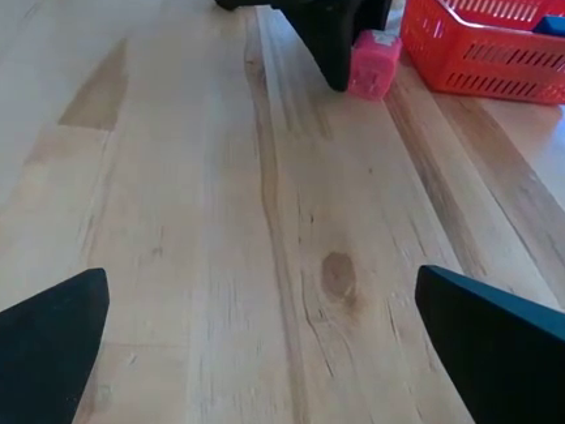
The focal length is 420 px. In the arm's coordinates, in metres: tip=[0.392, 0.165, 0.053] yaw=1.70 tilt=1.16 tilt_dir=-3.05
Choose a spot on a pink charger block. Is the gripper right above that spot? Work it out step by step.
Pink charger block: pixel (375, 55)
Spot straight below the gripper: (247, 384)
Gap right in the image ~ 0.090 m
Gap up in the image ~ 0.218 m
Image right, in the arm's axes = (cos(yaw), sin(yaw)) = (cos(1.70), sin(1.70)) = (-0.129, 0.992)
Image up, in the arm's axes = (-sin(yaw), cos(yaw)) = (-0.992, -0.129)
Move = gap right * image right + gap up * image up = 0.090 * (-0.129, 0.992) + 0.218 * (-0.992, -0.129) = (-0.228, 0.061) m
Target = tip + move = (0.392, 0.165) + (-0.228, 0.061) = (0.164, 0.226) m
Distance to move = sqrt((-0.228)**2 + 0.061**2) = 0.236 m
Lined up (within 0.02 m)? 0.236 >= 0.02, so no
